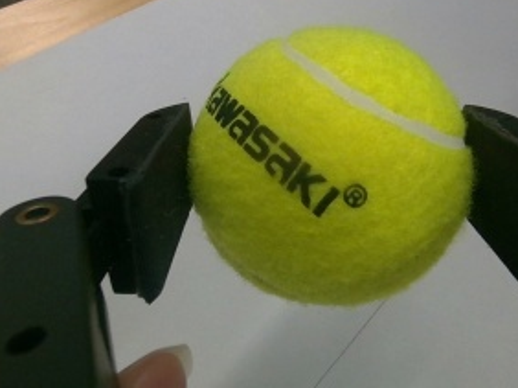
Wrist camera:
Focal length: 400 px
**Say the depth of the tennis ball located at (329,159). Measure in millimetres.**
Looks like 82 mm.

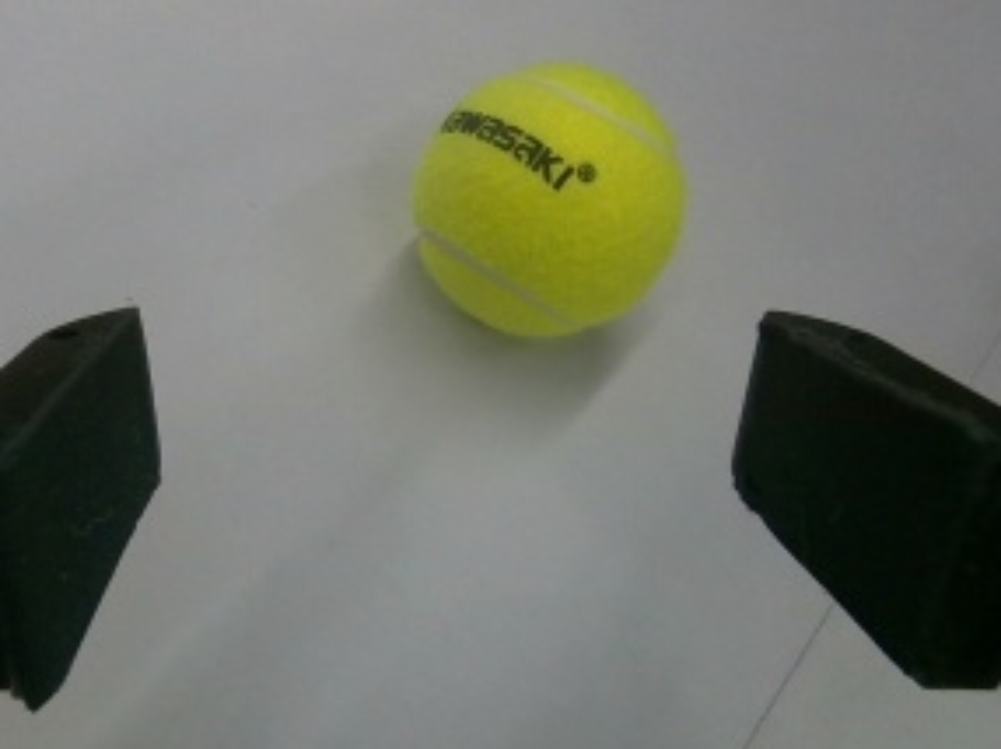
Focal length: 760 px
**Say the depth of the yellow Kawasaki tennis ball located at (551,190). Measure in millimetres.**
Looks like 164 mm.

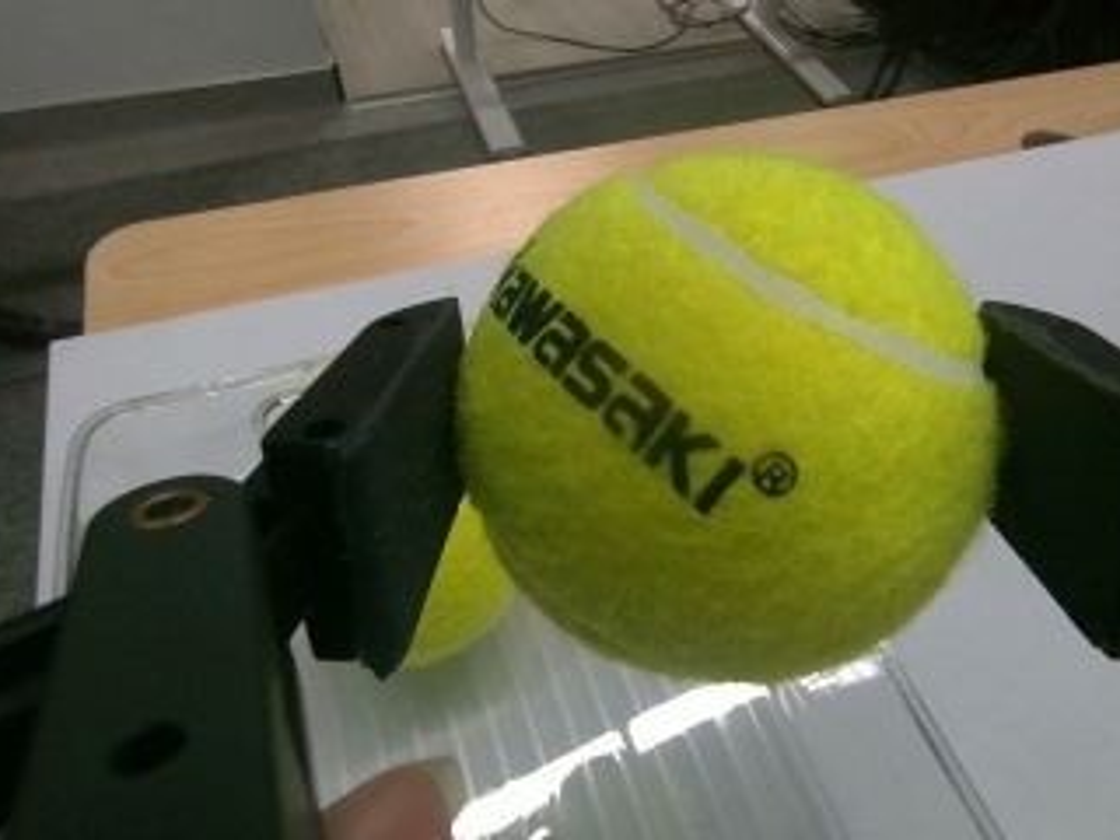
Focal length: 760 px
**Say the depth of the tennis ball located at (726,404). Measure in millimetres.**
Looks like 81 mm.

